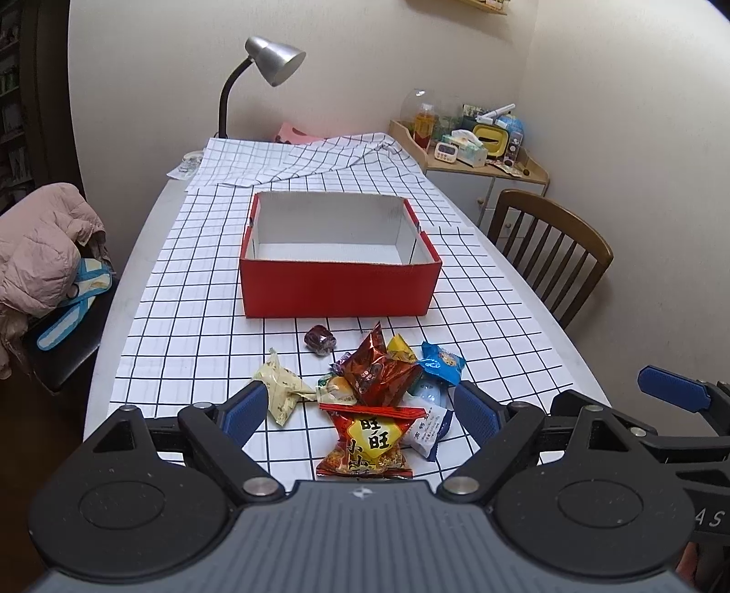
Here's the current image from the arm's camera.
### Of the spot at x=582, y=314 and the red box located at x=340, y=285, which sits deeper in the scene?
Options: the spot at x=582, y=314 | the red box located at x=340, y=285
the spot at x=582, y=314

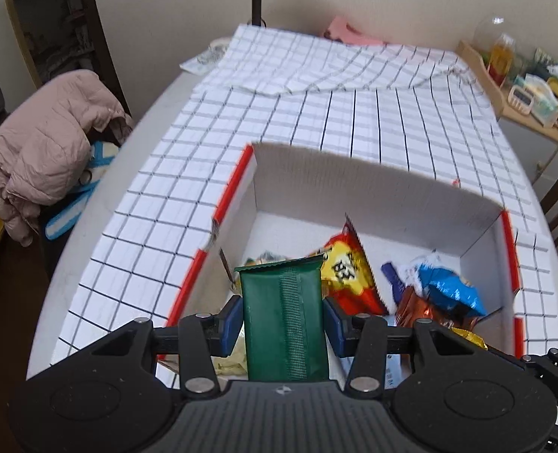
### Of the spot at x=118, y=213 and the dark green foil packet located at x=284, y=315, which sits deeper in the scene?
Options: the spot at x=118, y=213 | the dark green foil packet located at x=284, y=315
the spot at x=118, y=213

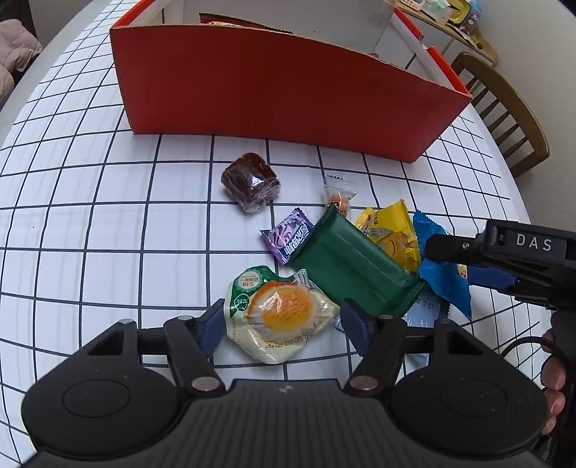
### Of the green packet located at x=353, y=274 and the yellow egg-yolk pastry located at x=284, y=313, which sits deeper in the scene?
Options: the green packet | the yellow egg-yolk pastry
the green packet

